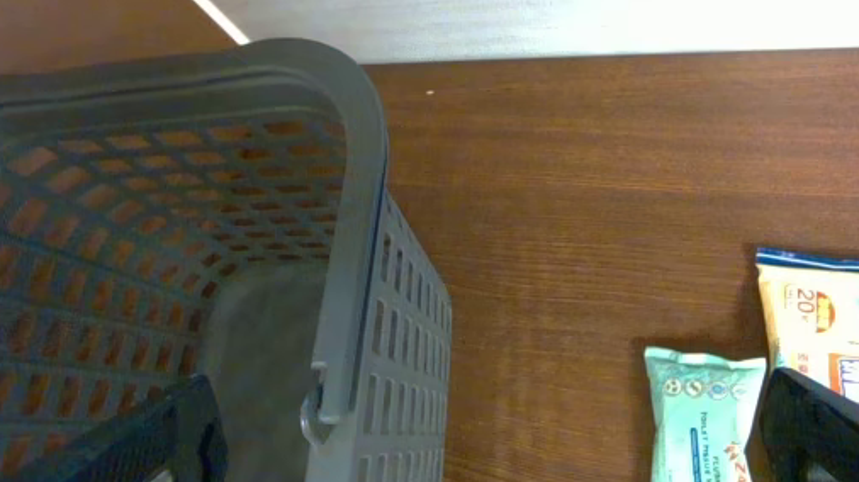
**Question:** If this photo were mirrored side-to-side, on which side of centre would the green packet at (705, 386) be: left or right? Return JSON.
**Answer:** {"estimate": "left"}

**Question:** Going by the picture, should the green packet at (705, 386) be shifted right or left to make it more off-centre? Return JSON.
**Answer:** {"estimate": "right"}

